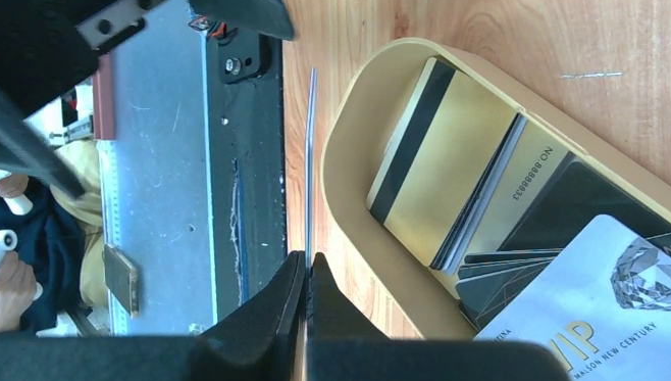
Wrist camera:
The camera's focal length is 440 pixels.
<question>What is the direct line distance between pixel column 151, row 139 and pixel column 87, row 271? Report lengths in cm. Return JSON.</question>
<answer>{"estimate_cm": 56.9}</answer>
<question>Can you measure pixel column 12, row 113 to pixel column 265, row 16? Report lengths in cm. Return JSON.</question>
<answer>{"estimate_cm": 8.0}</answer>
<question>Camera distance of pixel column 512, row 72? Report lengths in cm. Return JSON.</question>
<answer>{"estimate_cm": 19.8}</answer>
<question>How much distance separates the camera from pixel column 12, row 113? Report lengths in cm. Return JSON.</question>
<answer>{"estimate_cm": 11.4}</answer>
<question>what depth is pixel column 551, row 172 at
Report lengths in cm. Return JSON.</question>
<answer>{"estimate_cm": 17.0}</answer>
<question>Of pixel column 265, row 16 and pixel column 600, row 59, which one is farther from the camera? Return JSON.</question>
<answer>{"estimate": "pixel column 600, row 59"}</answer>
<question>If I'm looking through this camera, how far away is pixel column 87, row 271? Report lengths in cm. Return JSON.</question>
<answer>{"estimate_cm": 95.6}</answer>
